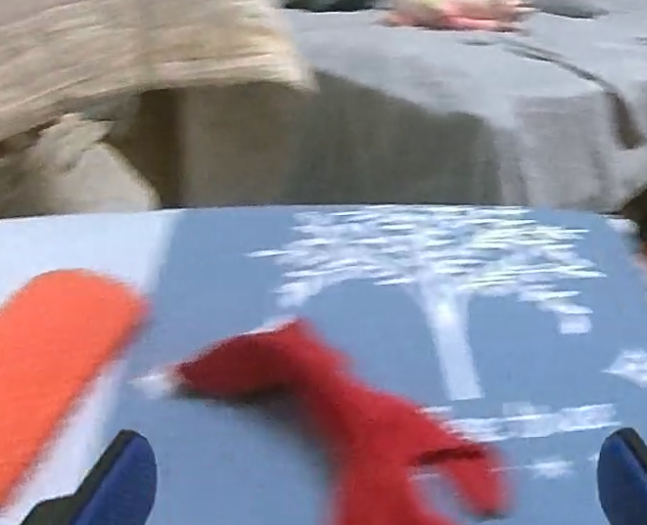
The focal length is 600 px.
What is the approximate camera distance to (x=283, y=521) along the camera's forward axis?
0.218 meters

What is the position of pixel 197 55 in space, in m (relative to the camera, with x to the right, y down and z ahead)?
(-0.138, -0.222, 0.613)

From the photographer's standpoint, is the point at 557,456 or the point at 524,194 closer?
the point at 557,456

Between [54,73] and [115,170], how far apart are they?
1.297 metres

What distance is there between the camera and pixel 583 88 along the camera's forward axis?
93.0 centimetres

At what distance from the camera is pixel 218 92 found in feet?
2.160

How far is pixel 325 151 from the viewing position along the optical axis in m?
1.126

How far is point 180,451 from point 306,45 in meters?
1.040

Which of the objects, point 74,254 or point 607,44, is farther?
point 607,44

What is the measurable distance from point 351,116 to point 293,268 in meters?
0.713

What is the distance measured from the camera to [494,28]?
1154 mm

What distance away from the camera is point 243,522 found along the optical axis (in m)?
0.218

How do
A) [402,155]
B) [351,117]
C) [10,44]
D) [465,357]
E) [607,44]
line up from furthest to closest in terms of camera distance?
1. [607,44]
2. [351,117]
3. [402,155]
4. [10,44]
5. [465,357]

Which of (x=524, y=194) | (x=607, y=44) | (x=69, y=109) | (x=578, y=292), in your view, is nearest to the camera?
(x=578, y=292)

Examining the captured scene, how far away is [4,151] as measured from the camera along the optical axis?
1.960 m

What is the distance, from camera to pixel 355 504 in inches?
7.88

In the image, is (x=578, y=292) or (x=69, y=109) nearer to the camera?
(x=578, y=292)

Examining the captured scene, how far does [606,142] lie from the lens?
39.76 inches

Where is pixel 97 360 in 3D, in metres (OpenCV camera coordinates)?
(-0.114, 0.048, 0.284)

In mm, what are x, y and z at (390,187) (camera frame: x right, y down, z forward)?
(110, -126, 993)

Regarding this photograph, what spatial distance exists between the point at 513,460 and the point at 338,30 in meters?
1.142

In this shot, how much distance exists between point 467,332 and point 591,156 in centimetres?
82.1

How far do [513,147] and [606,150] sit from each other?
1.090ft
